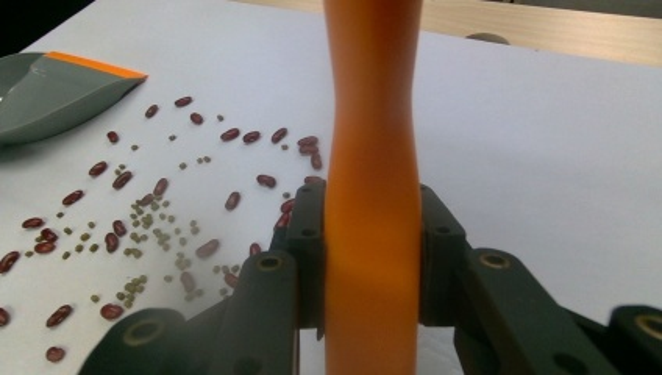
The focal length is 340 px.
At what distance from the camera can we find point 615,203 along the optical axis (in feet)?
0.665

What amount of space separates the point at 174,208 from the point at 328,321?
8.42 inches

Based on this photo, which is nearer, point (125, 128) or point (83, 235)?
point (83, 235)

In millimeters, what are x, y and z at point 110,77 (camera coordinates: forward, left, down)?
(368, 241, -119)

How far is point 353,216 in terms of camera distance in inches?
3.23

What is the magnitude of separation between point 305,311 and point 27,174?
358 mm

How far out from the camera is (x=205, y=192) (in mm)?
260

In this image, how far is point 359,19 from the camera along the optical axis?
0.260ft

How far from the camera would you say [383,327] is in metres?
0.075

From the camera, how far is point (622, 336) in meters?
0.055

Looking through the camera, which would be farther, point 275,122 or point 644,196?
point 275,122

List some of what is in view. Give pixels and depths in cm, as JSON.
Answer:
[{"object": "handle", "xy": [373, 157], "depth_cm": 8.4}]

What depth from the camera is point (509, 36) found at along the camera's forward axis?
331mm

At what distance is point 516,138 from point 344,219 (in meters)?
0.208

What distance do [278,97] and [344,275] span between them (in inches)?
10.12

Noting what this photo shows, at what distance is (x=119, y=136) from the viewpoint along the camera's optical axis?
0.317 m

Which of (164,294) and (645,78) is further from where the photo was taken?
(645,78)

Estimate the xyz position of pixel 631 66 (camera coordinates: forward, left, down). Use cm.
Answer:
(25.9, -23.1, -9.2)
